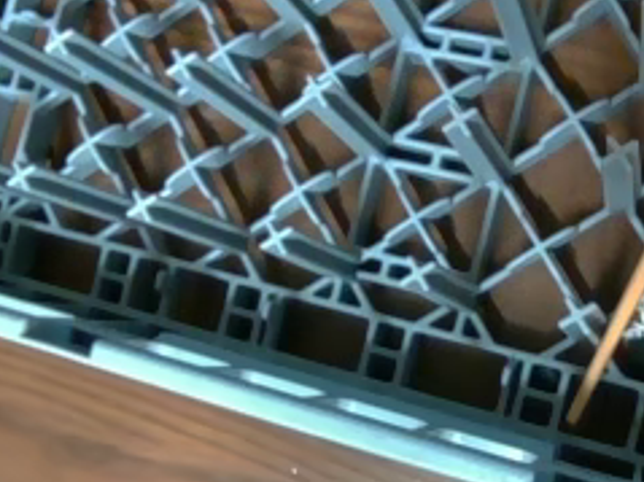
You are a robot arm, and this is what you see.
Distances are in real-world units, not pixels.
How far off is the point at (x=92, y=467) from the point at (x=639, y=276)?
268 millimeters
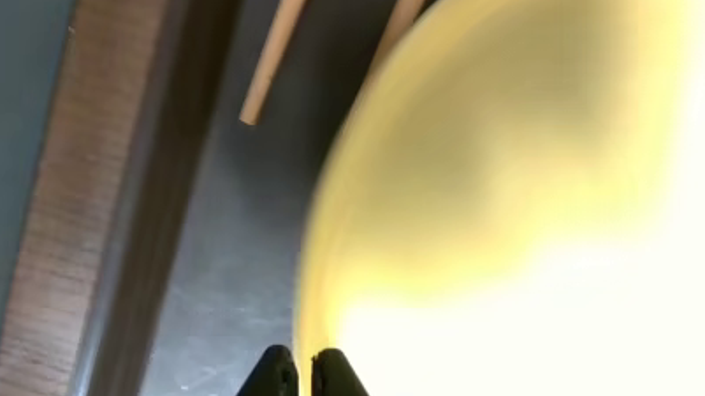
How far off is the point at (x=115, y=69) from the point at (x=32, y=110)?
22 millimeters
